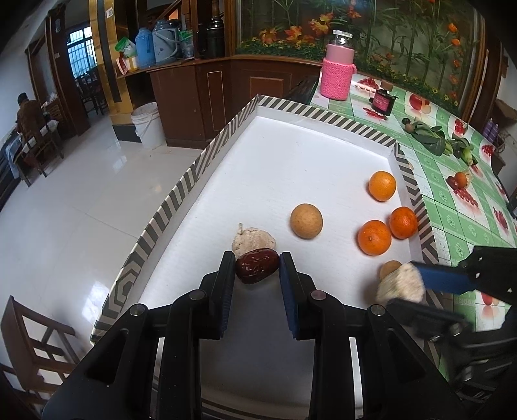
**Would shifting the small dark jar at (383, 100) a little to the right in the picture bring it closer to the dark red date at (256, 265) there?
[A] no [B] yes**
[A]

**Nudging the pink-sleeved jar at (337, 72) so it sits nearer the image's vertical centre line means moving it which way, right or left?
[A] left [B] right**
[A]

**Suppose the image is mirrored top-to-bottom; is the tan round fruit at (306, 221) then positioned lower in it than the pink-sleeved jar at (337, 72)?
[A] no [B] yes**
[A]

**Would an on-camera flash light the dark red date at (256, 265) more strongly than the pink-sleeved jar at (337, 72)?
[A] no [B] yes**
[B]

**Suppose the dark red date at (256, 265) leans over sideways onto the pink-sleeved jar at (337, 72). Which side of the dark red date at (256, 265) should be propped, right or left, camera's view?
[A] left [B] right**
[B]

